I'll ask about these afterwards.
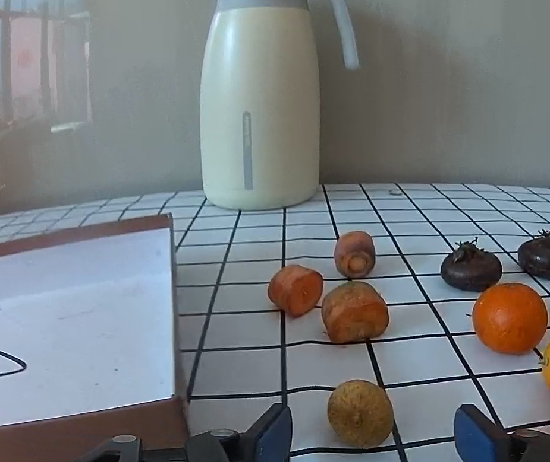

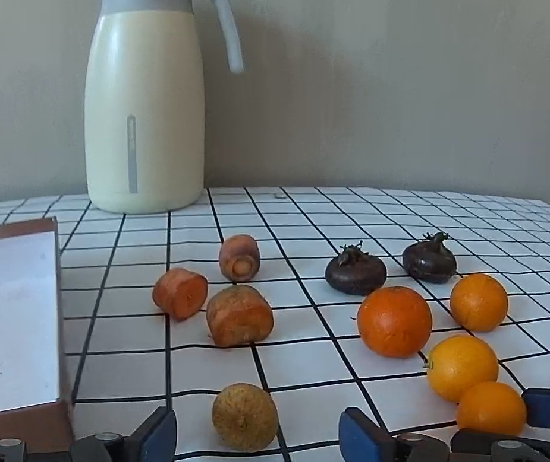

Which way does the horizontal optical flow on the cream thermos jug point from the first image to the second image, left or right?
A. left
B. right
A
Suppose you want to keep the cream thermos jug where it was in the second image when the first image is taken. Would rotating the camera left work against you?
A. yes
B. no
A
